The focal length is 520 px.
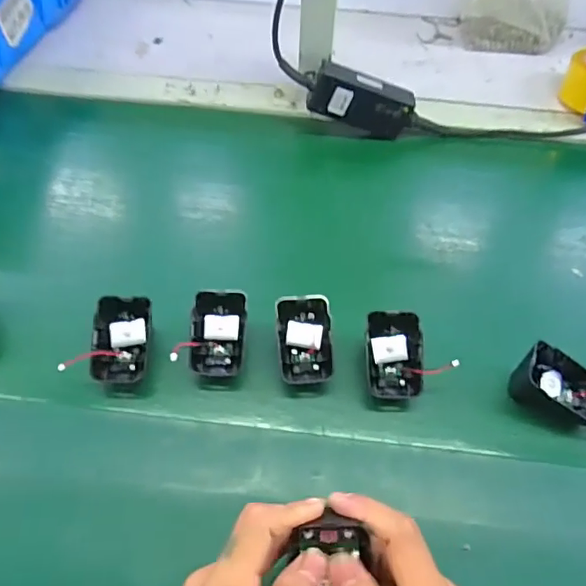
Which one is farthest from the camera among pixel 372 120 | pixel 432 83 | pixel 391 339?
pixel 432 83

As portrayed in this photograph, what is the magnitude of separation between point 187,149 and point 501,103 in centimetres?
43.6

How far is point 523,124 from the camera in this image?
64.2 centimetres

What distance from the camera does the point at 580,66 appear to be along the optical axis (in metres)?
0.642

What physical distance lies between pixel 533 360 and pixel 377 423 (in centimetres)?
12.8

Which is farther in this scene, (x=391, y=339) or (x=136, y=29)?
(x=136, y=29)

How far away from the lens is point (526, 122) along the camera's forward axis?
645 millimetres

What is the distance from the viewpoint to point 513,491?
371mm

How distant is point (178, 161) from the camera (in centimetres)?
77.0

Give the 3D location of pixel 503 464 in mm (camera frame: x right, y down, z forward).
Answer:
(152, 124, 375)

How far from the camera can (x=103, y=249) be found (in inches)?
30.82

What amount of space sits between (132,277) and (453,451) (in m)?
0.587

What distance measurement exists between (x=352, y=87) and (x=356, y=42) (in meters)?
0.237

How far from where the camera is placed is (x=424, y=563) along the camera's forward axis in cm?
26.3

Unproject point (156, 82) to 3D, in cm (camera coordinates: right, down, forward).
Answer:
(-17.8, -27.3, 67.6)

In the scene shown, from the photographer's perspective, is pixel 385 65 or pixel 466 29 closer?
pixel 385 65

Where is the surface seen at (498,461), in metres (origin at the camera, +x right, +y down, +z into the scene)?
(0.148, 0.121, 0.375)

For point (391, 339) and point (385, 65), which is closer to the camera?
point (391, 339)

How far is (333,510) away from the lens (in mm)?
289

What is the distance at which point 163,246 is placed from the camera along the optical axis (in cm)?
80.9

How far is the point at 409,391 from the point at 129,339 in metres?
0.228

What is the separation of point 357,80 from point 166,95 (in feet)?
0.795

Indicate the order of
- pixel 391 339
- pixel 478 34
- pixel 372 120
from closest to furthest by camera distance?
pixel 391 339 → pixel 372 120 → pixel 478 34
